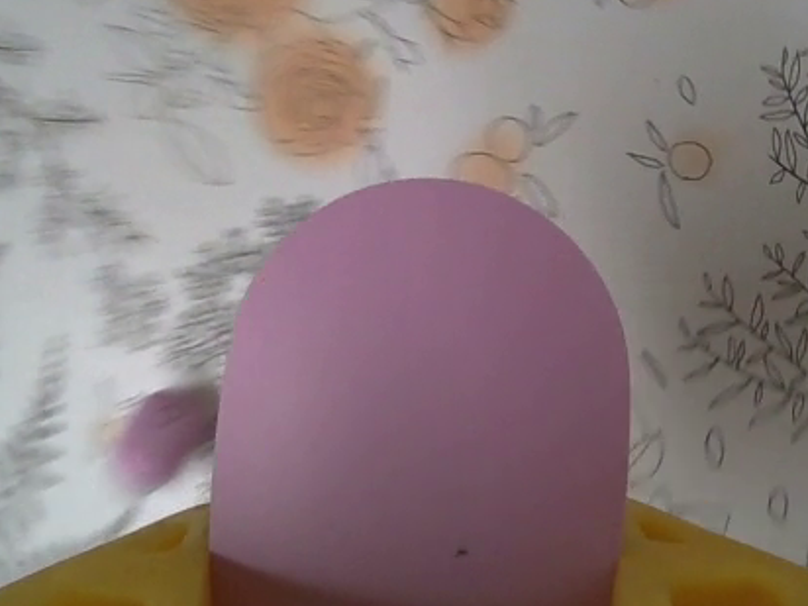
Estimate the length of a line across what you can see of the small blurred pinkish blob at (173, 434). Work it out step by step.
Real size ≈ 1.6 cm
Opposite edges: (144, 399), (191, 456)
Size in pixels = √((191 - 144)² + (456 - 399)²) = 74 px
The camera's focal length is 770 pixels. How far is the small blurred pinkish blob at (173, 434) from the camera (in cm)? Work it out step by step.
Distance from the camera = focal length · real size / size in pixels = 770 · 1.6 / 74 = 16.6 cm
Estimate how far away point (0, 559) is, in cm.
18.1
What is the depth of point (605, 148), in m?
0.159
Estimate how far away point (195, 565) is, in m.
0.075
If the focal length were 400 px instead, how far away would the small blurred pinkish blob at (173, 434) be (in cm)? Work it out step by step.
Distance from the camera = focal length · real size / size in pixels = 400 · 1.6 / 74 = 8.6 cm
